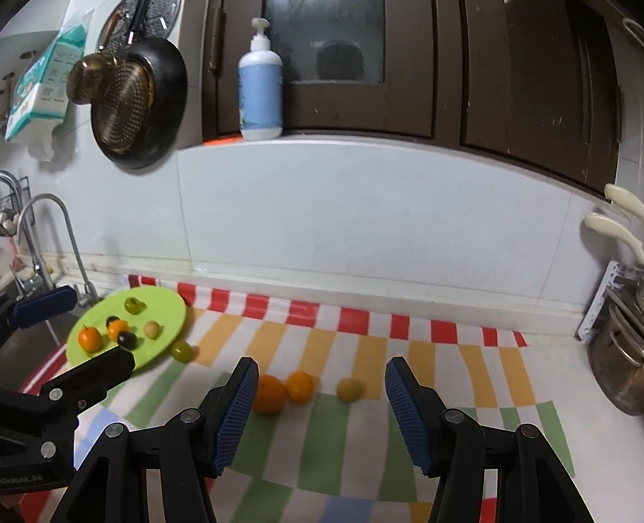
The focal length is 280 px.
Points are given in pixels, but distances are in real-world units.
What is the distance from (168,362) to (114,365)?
0.823 ft

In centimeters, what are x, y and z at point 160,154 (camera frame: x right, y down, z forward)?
(-24.6, -17.1, 35.1)

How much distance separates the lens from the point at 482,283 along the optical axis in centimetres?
36.3

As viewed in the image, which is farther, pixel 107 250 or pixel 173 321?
pixel 107 250

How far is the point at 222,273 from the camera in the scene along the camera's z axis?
43.3 centimetres

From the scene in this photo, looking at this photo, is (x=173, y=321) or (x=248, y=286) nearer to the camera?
(x=173, y=321)

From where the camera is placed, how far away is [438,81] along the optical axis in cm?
31.4

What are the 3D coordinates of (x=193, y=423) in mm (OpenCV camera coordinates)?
(-39, 48, 66)

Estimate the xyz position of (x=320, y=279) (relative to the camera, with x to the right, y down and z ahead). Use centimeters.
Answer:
(-0.3, 2.6, 40.5)

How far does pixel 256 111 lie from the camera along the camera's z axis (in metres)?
0.324

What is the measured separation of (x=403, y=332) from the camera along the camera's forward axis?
0.367 meters

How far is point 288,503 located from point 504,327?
39.4cm

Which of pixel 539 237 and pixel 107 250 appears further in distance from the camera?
pixel 107 250

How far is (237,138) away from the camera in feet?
1.227

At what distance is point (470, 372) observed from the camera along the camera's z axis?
30.0 cm

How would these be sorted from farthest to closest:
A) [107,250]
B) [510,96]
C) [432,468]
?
[107,250]
[510,96]
[432,468]

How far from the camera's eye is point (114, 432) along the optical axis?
54mm

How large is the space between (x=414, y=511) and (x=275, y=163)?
0.416 metres

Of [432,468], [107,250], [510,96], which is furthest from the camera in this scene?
[107,250]

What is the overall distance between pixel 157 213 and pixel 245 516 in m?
0.449

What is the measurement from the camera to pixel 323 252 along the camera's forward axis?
1.277ft

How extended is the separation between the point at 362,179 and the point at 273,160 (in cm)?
11.8

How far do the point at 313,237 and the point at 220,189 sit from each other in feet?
0.505
